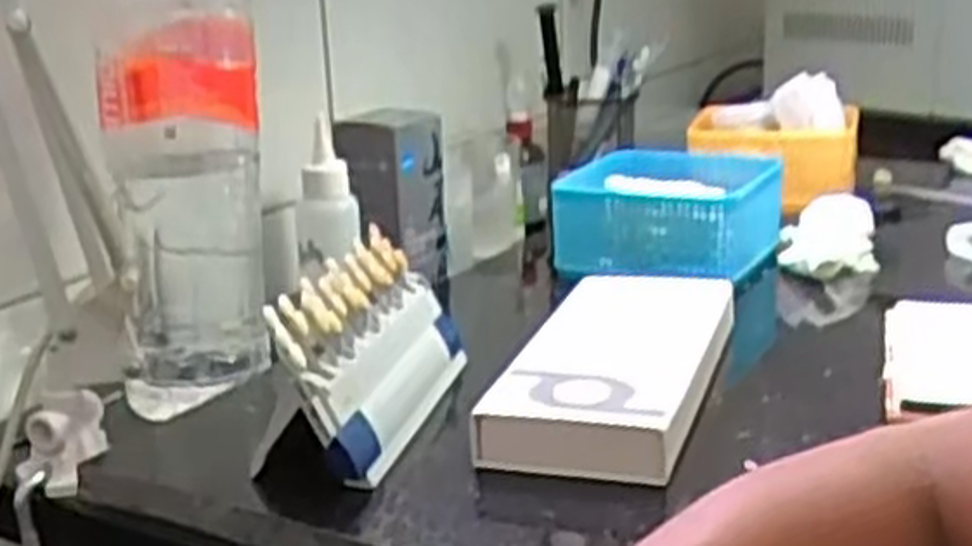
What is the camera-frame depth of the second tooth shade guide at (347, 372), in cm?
63.6
